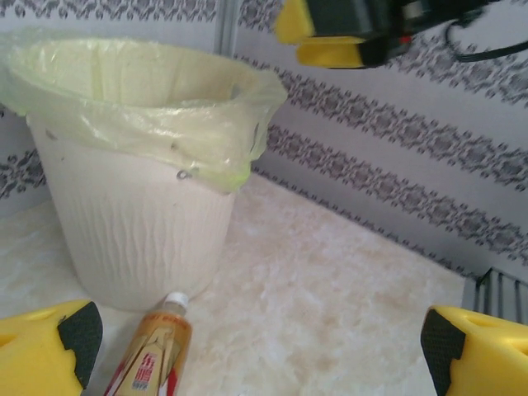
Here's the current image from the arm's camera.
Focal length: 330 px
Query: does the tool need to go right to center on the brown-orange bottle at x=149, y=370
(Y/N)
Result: N.
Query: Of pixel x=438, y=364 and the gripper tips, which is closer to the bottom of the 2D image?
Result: Pixel x=438, y=364.
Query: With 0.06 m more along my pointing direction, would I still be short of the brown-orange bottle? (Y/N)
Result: Y.
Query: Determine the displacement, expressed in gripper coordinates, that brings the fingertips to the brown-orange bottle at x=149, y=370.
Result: Left 0.110 m, then down 0.220 m, then forward 0.143 m.
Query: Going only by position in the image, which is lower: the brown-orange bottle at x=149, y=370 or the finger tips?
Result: The brown-orange bottle at x=149, y=370.
